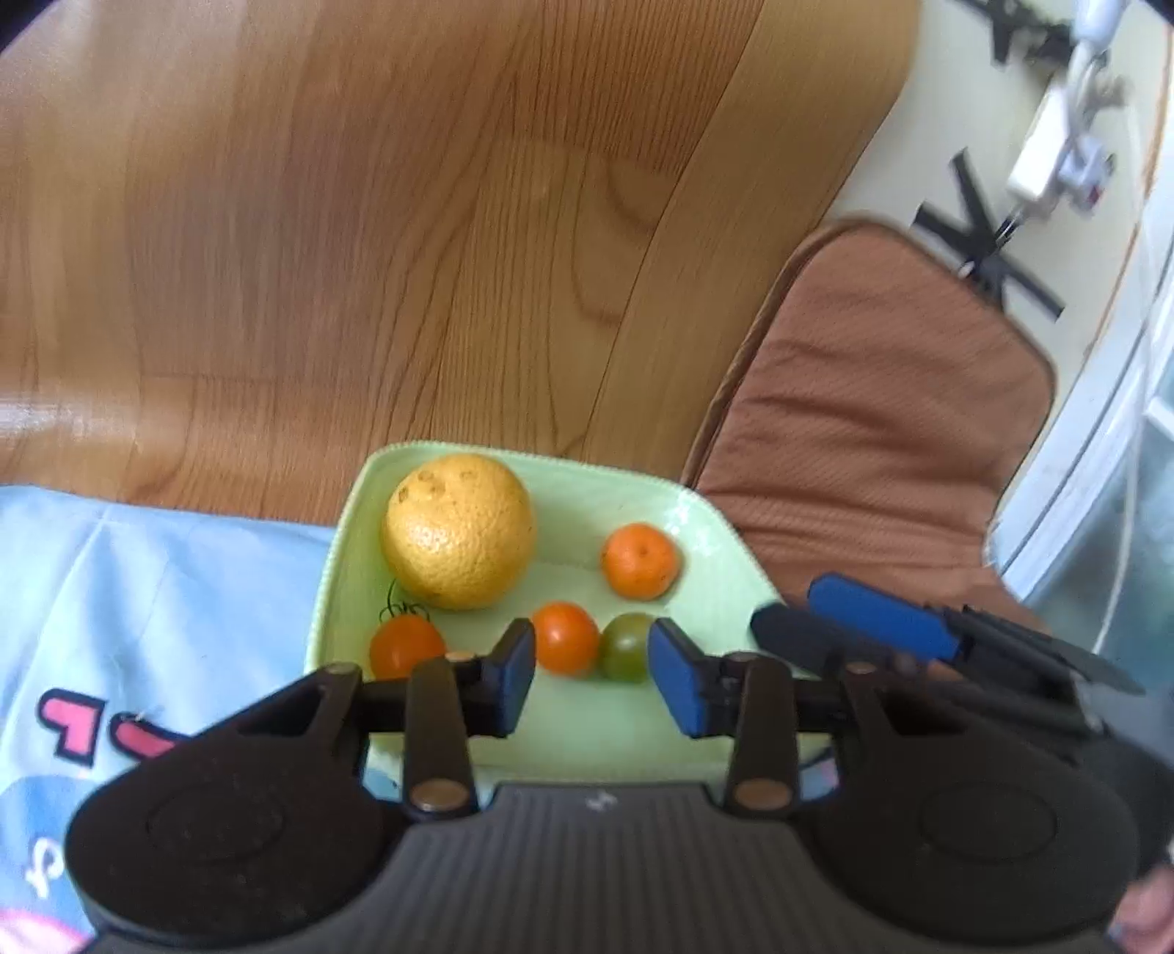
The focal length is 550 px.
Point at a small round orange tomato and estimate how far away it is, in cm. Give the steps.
Pixel: (563, 637)
Edge pixels: (565, 602), (565, 676)
Span in the image = 676 - 602 = 74 px
Actual span ≈ 3.0 cm
Distance = focal length * actual span / span in the image = 550 * 3.0 / 74 = 22.3 cm
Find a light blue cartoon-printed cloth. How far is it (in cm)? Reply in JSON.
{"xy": [169, 588], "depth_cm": 17.8}
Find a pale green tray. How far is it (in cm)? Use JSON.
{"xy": [345, 544], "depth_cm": 17.5}
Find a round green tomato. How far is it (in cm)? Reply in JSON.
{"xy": [626, 646], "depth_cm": 21.1}
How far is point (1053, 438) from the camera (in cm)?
43.7
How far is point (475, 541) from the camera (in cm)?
20.2
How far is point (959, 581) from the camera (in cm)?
39.2
